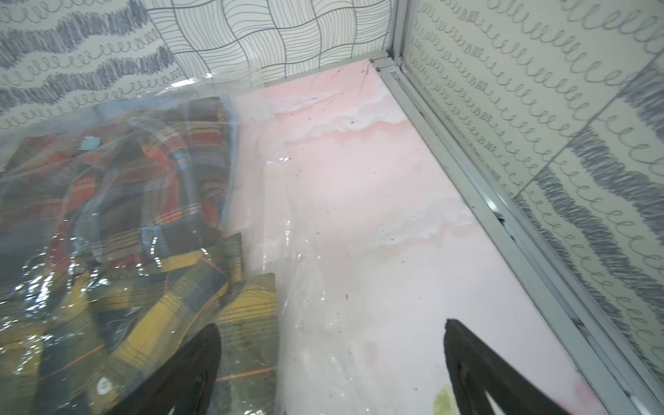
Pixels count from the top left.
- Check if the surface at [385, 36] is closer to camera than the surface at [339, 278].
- no
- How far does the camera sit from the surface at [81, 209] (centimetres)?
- 24.3 cm
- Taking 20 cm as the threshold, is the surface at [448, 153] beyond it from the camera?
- yes
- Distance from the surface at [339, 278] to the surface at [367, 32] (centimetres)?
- 41.7 cm
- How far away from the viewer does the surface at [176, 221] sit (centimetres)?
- 23.8 cm
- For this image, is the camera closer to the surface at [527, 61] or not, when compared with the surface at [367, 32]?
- yes
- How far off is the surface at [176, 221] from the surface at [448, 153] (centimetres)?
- 34.5 cm
